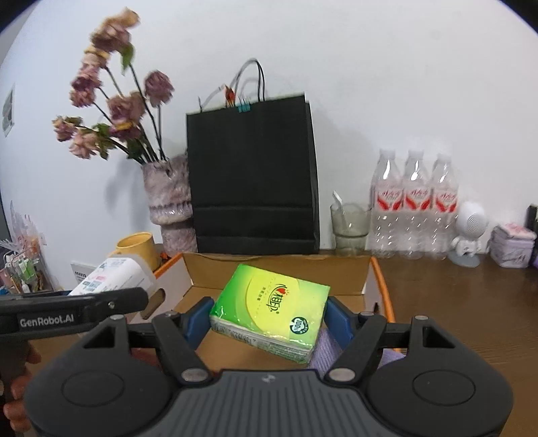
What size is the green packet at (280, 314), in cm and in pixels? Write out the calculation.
True size ≈ 5.8 cm
Edge pixels: (218, 296), (320, 326)
Size in pixels = sqrt((320 - 218)^2 + (326 - 296)^2) = 106 px
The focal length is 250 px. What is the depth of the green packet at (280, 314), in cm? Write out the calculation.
Depth = focal length * true size / size in pixels = 250 * 5.8 / 106 = 13.7 cm
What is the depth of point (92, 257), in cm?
91.1
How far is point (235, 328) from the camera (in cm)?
12.5
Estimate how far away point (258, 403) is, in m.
0.046
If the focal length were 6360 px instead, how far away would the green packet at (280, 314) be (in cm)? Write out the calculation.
Depth = focal length * true size / size in pixels = 6360 * 5.8 / 106 = 348.0 cm
